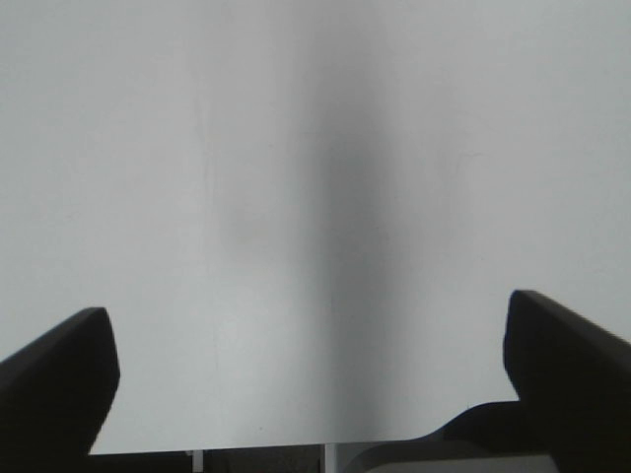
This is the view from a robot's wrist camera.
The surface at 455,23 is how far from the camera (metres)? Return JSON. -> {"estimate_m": 0.337}
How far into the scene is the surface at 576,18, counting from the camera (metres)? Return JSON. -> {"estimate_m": 0.340}
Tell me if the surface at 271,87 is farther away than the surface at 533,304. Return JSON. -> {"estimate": true}
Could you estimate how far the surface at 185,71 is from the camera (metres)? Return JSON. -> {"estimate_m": 0.331}
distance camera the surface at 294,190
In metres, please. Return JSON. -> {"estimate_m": 0.338}
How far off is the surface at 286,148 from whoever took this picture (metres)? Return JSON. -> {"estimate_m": 0.337}
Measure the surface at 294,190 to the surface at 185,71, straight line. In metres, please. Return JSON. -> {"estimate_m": 0.109}
